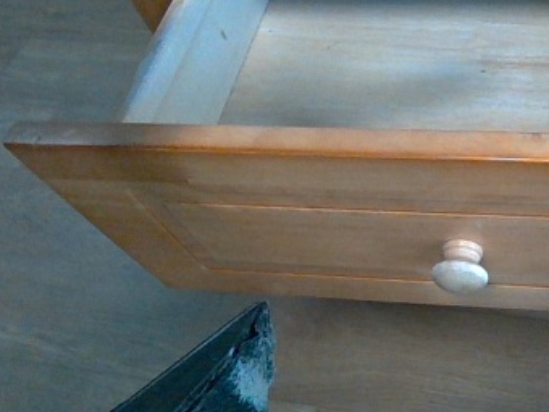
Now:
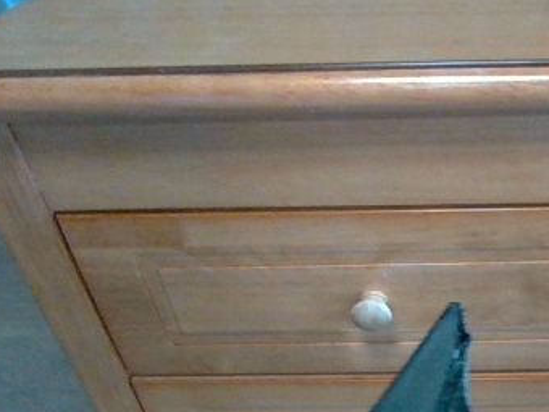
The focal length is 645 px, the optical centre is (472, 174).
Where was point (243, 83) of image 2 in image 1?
out of view
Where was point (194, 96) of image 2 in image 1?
out of view
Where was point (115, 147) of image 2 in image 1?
out of view
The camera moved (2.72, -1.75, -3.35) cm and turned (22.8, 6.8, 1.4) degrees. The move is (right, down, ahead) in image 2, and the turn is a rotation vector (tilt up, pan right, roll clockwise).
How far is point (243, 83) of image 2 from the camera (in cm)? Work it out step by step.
Match in image 1: out of view, so can't triangulate
Depth ≈ 32.7 cm
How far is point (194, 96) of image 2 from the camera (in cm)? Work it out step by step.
Match in image 1: out of view, so can't triangulate
Depth ≈ 32.7 cm
